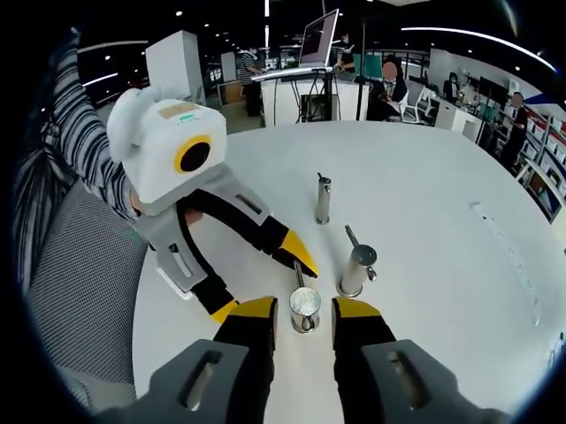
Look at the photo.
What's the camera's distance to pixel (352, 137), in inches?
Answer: ~17.0 inches.
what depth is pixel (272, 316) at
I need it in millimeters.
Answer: ~84 millimeters.
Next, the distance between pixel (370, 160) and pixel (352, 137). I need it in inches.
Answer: ~4.8 inches.
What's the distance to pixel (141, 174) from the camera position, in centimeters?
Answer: ~7.6 centimeters.
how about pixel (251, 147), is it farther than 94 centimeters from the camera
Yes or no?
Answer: No.
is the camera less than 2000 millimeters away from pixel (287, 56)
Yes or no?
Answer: No.
